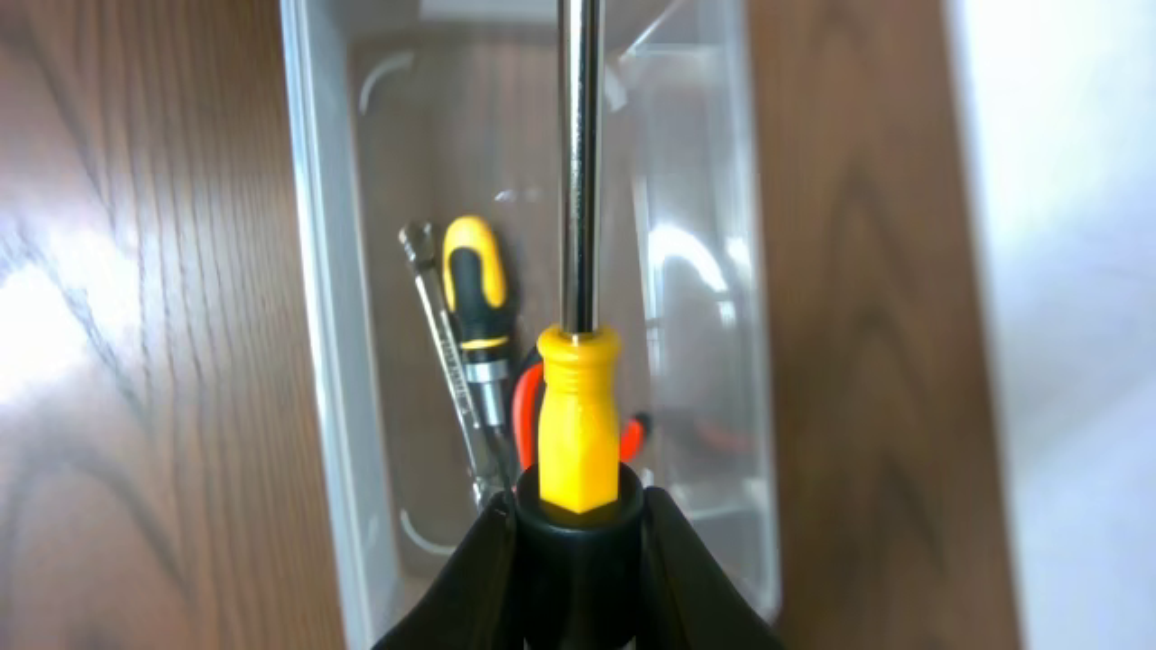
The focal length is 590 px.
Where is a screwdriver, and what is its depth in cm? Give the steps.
Position in the image: (472, 271)
Opposite edges: (458, 219), (505, 407)
Apparent span = sqrt((505 - 458)**2 + (407 - 219)**2) = 194 px
Physical span ~ 10.1 cm
Distance from the camera = focal length * physical span / apparent span = 590 * 10.1 / 194 = 30.7 cm
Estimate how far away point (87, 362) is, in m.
0.283
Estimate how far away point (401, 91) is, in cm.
31.9
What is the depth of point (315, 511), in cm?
31.0
